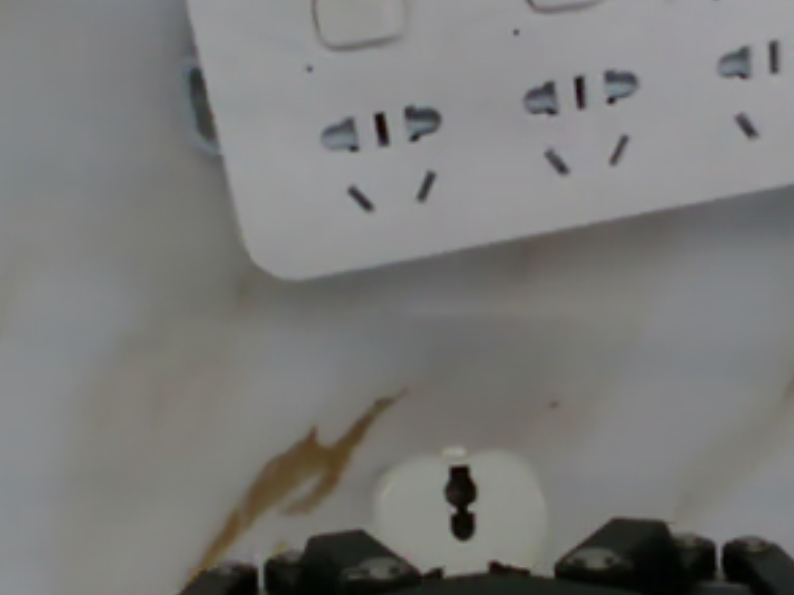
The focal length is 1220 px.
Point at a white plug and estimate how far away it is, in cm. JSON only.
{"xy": [485, 498], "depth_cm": 29.0}
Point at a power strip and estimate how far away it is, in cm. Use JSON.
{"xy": [618, 36], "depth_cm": 25.3}
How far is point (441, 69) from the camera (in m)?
0.249
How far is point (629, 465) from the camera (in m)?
0.325
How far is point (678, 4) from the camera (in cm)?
25.2
